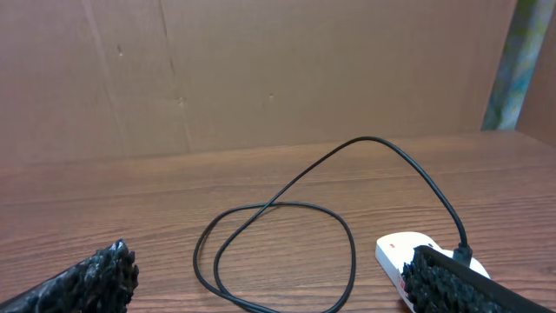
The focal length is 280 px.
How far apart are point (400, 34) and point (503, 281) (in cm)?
45.3

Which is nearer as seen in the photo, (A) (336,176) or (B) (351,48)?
(A) (336,176)

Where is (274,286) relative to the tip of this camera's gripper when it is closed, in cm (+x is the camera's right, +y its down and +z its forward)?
(-0.1, 10.5, 20.5)

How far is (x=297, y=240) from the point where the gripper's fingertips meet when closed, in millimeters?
277

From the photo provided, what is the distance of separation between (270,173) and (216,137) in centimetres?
17.8

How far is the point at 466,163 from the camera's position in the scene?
50.3 centimetres

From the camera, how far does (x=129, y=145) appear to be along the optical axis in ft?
2.075

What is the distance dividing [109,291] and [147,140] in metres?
0.603

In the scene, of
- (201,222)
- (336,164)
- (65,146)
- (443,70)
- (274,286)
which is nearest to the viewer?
(274,286)

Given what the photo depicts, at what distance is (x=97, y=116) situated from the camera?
0.603m

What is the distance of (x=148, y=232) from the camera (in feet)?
1.295

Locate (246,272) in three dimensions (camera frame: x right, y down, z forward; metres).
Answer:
(-0.033, 0.133, 0.320)

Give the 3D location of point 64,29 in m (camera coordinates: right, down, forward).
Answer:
(-0.402, -0.239, 0.533)

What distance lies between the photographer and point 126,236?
0.393 metres

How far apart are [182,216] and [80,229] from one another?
15.1 centimetres

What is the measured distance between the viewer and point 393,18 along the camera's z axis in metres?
0.539

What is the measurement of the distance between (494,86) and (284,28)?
467 mm

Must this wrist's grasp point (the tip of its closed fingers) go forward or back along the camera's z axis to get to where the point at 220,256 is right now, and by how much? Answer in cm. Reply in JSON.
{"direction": "forward", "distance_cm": 25.0}

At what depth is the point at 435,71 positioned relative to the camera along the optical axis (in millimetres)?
582

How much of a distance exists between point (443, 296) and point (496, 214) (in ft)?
1.282

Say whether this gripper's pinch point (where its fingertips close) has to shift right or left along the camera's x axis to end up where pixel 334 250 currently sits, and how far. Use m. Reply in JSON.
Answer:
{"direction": "right", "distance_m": 0.072}

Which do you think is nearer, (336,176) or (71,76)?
(336,176)

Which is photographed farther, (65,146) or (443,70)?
(65,146)

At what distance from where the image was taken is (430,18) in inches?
21.27

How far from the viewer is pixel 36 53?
54.9cm

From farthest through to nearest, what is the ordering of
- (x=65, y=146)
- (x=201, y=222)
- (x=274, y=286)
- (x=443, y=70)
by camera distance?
(x=65, y=146) → (x=443, y=70) → (x=201, y=222) → (x=274, y=286)

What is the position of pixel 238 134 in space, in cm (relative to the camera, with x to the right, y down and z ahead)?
(-8.2, -4.6, 62.8)
